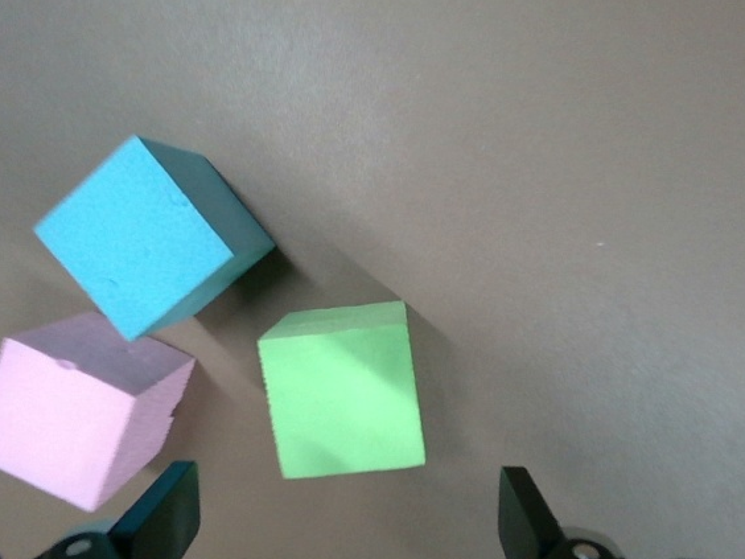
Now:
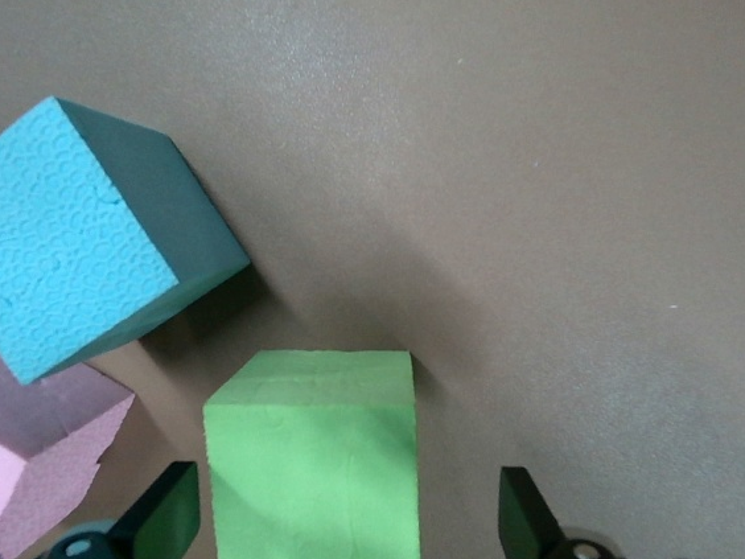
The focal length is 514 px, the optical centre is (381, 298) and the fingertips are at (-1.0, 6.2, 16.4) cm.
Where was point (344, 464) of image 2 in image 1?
[360, 372]
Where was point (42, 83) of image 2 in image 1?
[105, 126]
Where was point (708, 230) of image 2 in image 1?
[621, 183]
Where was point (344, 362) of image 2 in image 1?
[354, 311]
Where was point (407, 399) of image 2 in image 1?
[401, 321]
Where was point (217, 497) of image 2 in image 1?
[273, 406]
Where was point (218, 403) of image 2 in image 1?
[268, 338]
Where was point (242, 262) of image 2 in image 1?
[270, 244]
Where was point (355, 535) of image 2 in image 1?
[374, 424]
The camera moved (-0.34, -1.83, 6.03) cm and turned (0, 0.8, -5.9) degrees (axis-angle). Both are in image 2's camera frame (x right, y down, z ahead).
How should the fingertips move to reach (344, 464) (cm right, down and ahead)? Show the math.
Match in image 1: (360, 372)
Lens distortion: small
Without the rotation = (360, 372) rotated by (0, -0.8, 5.9) degrees = (345, 369)
Parallax in y = 369 − 464 = -95 px
Pixels from centre = 369 − 298 = 71 px
Depth = (focal length × move down − pixels from centre × move ahead) ÷ parallax = (514 × (-1.83) − 71 × 6.03) ÷ (-95) = (-940.62 − 428.13) ÷ (-95) = -1368.75 ÷ (-95) = 14.4 cm
Right of the camera = (x − centre x) × depth ÷ focal length = (344 − 381) × 14.4 ÷ 514 = -1.0 cm
Down from the camera = (y − centre y) × depth ÷ focal length = (464 − 298) × 14.4 ÷ 514 = 4.7 cm
Offset = (right, down, depth) − fingertips = (-1.0, 4.7, 14.4) − (-1.0, 6.2, 16.4) = (0.0, -1.5, -2.0) cm
Between the fingers? maybe
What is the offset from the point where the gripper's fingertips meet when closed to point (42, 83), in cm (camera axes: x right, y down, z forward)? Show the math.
Match in image 1: (105, 126)
Lens distortion: small
Without the rotation = (105, 126) rotated by (0, -0.8, 5.9) degrees = (115, 97)
Parallax in x = 115 − 42 = 73 px
Pixels from centre = 115 − 381 = -266 px
Depth = (focal length × move right − pixels from centre × move ahead) ÷ parallax = (514 × (-0.34) − (-266) × 6.03) ÷ 73 = (-174.76 − (-1603.98)) ÷ 73 = 1429.22 ÷ 73 = 19.6 cm
Right of the camera ≈ -13.1 cm
Down from the camera ≈ -8.3 cm
Offset = (right, down, depth) − fingertips = (-13.1, -8.3, 19.6) − (-1.0, 6.2, 16.4) = (-12.1, -14.5, 3.2) cm
Between the fingers? no
